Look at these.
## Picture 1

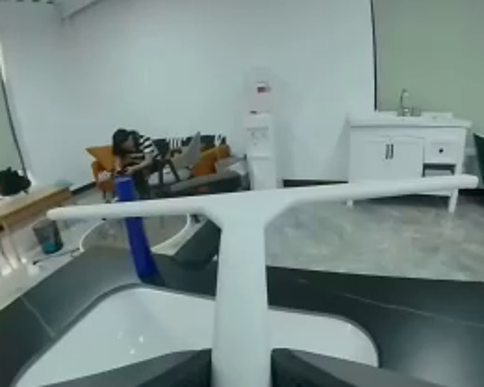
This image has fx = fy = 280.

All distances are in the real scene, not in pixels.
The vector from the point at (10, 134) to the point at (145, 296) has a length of 3.8 m.
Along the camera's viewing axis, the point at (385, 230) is 2.0 m out.
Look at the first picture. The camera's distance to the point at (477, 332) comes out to 0.3 m.
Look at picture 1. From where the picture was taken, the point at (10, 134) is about 2.9 m away.
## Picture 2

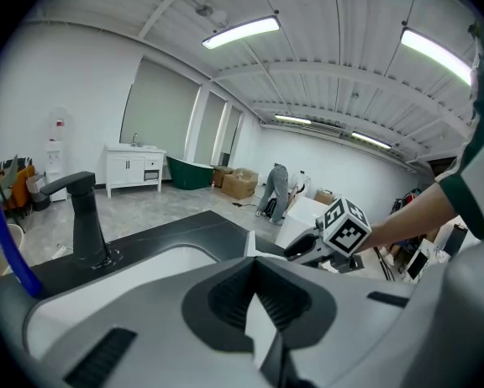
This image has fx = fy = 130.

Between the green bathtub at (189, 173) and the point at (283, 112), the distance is 3.5 m.
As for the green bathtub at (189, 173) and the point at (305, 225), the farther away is the green bathtub at (189, 173).
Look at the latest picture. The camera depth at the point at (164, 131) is 2.4 m.
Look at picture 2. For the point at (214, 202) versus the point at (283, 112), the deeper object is the point at (283, 112).
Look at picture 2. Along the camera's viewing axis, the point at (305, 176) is 4.3 m out.
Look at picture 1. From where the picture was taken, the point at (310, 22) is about 2.4 m away.
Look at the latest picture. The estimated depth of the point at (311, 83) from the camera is 1.9 m.
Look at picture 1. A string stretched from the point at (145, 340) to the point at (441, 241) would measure 2.0 m.
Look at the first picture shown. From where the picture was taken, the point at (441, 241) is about 1.7 m away.
